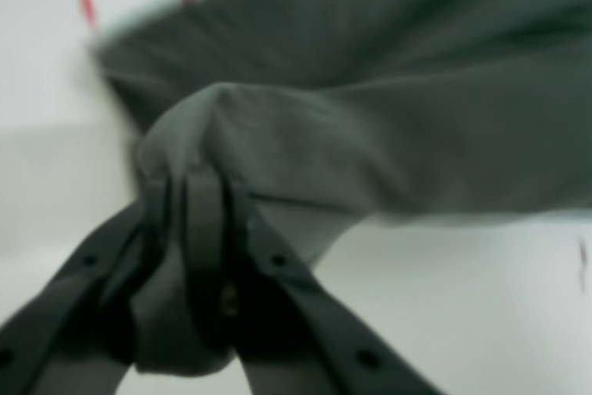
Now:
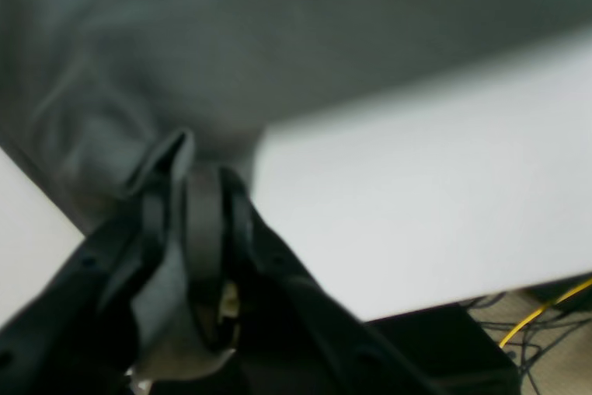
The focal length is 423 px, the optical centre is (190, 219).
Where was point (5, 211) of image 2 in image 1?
out of view
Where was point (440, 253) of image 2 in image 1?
out of view
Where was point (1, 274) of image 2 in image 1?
out of view
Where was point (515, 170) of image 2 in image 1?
out of view
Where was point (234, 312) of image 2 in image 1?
on the gripper
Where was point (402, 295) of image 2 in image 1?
out of view
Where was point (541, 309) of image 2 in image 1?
out of view
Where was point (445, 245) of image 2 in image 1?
out of view
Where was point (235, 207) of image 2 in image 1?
on the gripper
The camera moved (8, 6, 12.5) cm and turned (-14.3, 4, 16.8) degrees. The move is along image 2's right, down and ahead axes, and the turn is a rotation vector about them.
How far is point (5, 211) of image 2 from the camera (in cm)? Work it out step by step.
Same point in image 1: out of view, so can't triangulate
Depth by eye: about 19.8 cm
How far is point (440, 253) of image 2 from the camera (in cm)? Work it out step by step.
Same point in image 1: out of view, so can't triangulate
Depth by eye: about 16.2 cm
